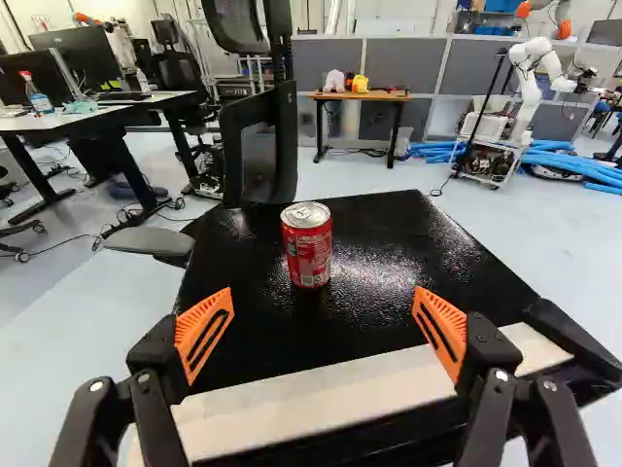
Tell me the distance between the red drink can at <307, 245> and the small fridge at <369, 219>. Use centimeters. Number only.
21.9

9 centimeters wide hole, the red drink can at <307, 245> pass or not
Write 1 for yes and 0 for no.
1

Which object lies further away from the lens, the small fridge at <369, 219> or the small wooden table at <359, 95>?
small wooden table

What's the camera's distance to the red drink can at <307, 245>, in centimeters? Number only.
25.7

